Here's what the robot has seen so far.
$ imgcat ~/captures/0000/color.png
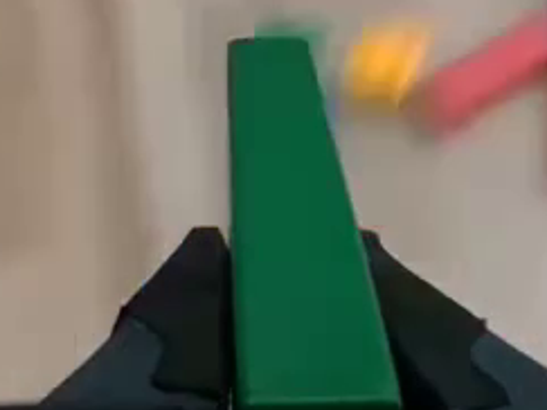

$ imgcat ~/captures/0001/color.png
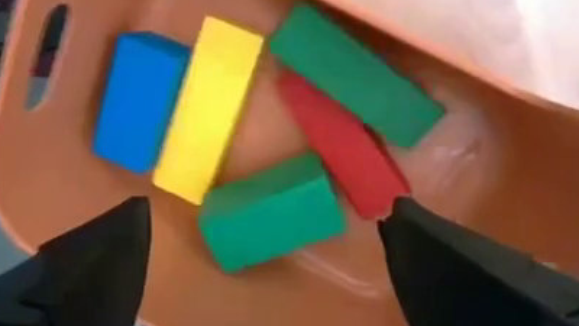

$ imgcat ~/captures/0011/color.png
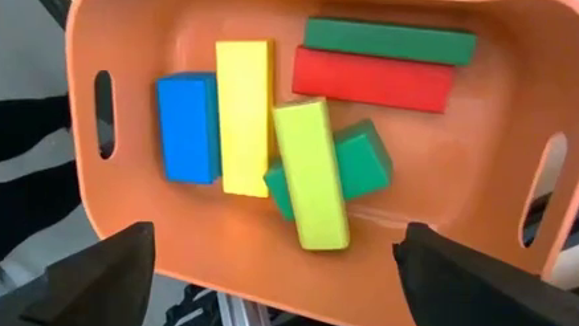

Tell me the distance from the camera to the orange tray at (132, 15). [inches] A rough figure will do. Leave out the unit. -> 8
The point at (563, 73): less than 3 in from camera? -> no
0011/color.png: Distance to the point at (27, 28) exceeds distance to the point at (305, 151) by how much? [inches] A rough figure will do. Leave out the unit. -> 41
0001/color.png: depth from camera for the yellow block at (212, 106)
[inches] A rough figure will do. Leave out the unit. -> 8
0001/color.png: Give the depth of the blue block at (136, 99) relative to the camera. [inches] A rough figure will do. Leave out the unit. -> 8
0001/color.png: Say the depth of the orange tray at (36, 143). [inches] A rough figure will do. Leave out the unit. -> 8
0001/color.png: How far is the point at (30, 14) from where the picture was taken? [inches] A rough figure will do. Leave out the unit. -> 6
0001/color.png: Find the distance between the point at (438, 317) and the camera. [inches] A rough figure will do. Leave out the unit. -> 4
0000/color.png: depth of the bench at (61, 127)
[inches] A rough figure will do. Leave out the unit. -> 15
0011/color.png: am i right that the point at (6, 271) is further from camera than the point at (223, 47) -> yes
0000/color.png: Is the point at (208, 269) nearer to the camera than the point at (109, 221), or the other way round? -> point at (208, 269)
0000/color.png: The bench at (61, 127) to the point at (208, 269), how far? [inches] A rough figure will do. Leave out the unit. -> 12
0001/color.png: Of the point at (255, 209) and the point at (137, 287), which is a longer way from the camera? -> point at (255, 209)
